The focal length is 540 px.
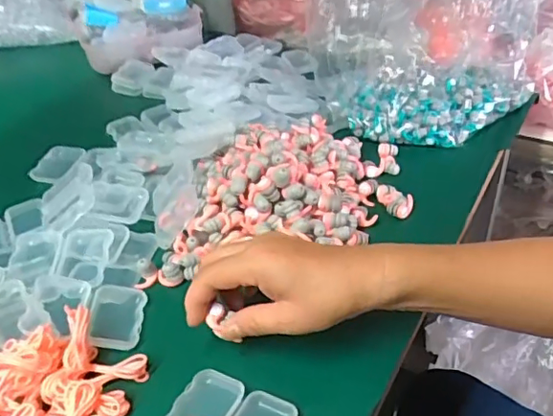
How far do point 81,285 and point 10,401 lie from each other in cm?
10.4

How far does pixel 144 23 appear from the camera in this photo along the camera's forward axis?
2.692 feet

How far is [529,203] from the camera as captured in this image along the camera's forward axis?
78.2cm

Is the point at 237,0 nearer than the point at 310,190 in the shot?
No

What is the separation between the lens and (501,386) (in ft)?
2.701

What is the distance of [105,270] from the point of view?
469 millimetres

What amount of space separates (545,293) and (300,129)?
0.954 feet

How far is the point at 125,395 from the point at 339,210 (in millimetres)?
218

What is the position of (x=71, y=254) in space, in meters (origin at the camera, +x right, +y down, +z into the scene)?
(-0.165, 0.040, 0.474)

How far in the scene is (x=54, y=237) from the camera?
1.572ft

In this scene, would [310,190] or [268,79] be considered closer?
[310,190]

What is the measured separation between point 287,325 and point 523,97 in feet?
1.413

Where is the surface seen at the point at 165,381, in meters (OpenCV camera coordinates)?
(-0.075, 0.121, 0.379)

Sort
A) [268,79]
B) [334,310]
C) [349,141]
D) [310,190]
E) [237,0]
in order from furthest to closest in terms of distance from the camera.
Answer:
[237,0], [268,79], [349,141], [310,190], [334,310]

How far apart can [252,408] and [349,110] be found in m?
0.379

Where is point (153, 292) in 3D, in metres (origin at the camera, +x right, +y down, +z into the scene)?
(-0.097, 0.070, 0.451)

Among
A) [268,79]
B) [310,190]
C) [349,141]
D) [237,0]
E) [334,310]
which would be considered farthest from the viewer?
[237,0]

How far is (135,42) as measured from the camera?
79.2 centimetres

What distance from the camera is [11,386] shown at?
361mm

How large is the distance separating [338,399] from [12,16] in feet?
2.512

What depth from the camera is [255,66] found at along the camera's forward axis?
0.749 meters

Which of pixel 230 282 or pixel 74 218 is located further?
pixel 74 218

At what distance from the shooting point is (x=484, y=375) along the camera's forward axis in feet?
2.719
